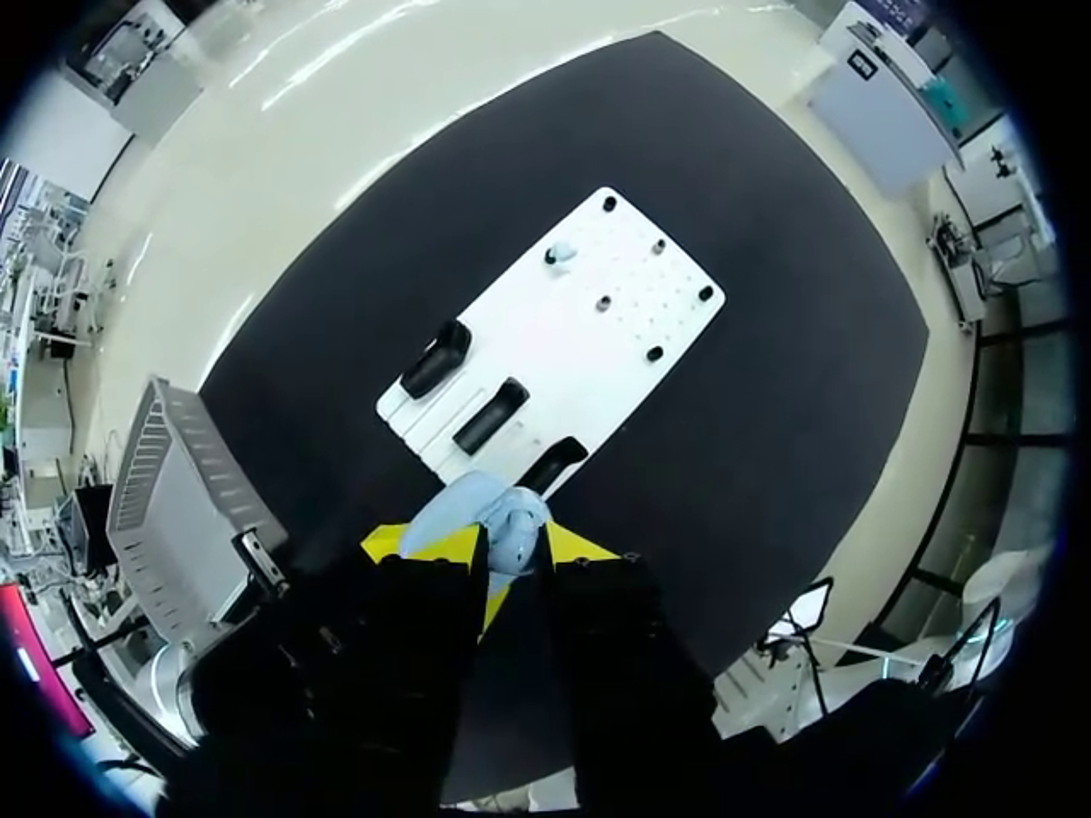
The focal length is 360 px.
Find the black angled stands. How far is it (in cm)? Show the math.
Location: (496, 414)
Edges: (461, 449), (520, 386)
Span in the image = sqrt((520 - 461)**2 + (449 - 386)**2) = 86 px
Physical span ~ 6.5 cm
Depth = focal length * physical span / span in the image = 360 * 6.5 / 86 = 27.2 cm
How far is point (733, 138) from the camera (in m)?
0.313
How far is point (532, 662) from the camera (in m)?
0.284
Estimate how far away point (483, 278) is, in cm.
30.2
